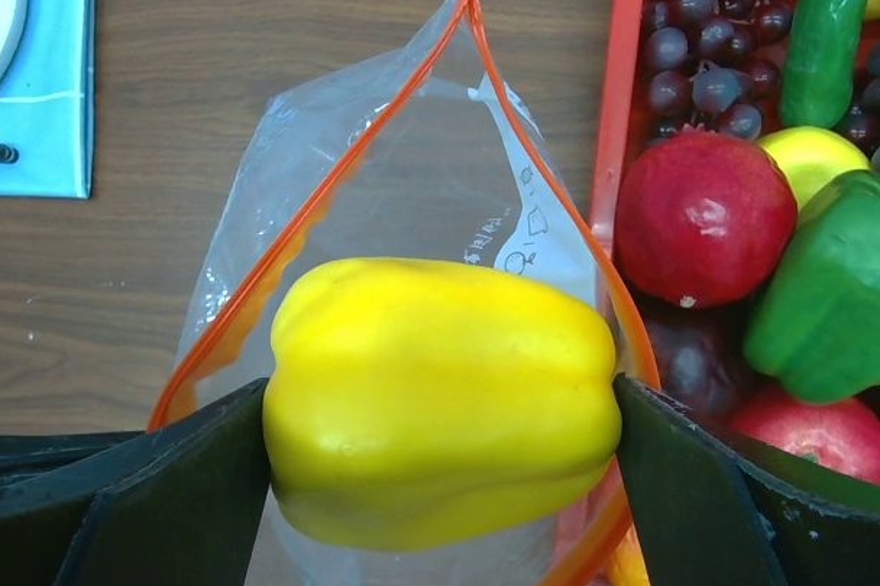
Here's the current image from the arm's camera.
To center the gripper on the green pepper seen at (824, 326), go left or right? Right
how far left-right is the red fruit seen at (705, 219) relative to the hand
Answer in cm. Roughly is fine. 10 cm right
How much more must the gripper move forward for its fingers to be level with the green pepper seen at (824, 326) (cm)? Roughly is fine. 6 cm
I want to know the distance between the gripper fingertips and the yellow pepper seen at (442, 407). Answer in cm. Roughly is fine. 3 cm
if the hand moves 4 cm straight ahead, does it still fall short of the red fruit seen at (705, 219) Yes
